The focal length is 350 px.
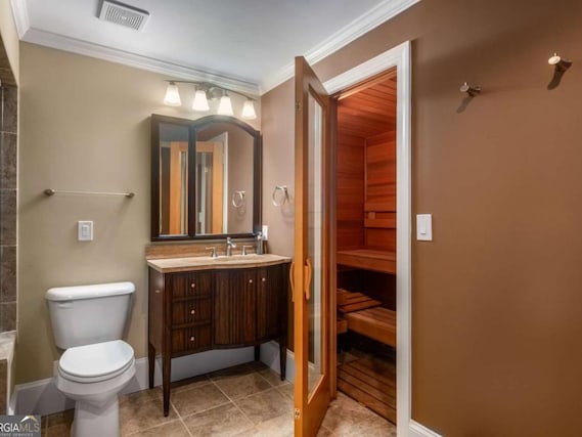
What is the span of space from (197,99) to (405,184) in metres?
1.79

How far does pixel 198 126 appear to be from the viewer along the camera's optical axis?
2.77 metres

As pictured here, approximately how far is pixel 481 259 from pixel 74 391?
204 centimetres

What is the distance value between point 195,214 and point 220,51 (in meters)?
1.20

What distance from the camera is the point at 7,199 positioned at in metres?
2.10

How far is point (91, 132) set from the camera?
241cm

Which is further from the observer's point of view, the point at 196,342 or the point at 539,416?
the point at 196,342

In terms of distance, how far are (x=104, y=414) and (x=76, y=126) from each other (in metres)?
1.76

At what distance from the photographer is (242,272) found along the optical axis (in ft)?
8.07

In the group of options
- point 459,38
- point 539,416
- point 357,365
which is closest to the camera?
point 539,416

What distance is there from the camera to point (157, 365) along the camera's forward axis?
2614mm

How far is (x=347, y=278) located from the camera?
3.53 metres

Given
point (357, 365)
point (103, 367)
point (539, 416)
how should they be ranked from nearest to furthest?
point (539, 416), point (103, 367), point (357, 365)

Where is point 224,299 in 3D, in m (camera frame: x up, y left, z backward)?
(-0.55, 0.45, -2.41)

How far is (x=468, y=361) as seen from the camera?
1.54 meters

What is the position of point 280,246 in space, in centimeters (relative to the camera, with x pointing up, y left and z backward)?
(-22, 8, -281)

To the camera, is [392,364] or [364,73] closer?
[364,73]

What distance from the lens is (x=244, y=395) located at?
96.4 inches

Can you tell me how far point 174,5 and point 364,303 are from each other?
2.47m

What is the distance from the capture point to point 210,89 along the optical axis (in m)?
2.79

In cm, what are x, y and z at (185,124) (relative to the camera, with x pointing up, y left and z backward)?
(72, 81, -272)

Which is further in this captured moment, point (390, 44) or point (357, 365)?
point (357, 365)

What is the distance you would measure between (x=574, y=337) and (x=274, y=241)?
205cm
